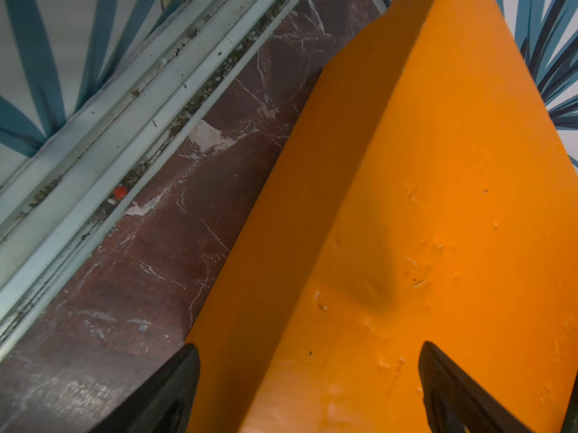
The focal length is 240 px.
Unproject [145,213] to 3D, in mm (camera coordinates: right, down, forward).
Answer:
(-97, -2, 173)

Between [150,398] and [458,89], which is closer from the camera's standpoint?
[150,398]

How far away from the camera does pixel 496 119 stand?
136 millimetres

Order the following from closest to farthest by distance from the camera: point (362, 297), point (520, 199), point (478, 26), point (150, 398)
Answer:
point (150, 398) → point (362, 297) → point (478, 26) → point (520, 199)

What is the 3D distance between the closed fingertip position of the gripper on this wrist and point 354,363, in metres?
0.022

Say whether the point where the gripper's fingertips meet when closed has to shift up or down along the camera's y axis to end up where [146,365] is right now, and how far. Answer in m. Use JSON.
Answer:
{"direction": "down", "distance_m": 0.048}

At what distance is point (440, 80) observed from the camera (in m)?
0.116

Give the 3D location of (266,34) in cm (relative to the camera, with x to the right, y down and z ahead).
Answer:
(-1.8, -14.0, 20.1)

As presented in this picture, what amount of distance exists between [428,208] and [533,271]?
0.427 ft

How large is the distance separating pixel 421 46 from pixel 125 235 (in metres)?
0.200

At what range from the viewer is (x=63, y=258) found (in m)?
0.168

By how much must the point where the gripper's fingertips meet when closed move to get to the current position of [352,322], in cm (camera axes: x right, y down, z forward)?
(1.9, -0.9, 0.5)

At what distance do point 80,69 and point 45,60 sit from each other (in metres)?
0.031

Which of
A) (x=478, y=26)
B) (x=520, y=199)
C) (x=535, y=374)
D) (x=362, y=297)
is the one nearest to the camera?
(x=362, y=297)

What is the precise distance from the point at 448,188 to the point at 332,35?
18.2 centimetres

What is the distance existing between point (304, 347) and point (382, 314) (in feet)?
0.131

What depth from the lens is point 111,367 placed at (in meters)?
0.170

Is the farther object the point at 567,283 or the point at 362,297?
the point at 567,283

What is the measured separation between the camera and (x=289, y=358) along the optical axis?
8.9 cm

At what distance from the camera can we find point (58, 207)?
0.622 feet

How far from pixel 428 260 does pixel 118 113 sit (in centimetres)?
24.5

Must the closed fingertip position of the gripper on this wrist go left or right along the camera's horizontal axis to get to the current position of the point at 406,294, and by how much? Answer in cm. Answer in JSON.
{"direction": "right", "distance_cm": 4.9}

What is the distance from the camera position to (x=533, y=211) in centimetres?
16.1

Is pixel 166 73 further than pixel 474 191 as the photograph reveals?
Yes

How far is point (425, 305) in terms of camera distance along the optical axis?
0.118 metres

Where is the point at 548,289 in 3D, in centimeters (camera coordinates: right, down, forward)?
(21.2, 5.6, 18.1)

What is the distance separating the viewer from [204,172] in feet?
0.609
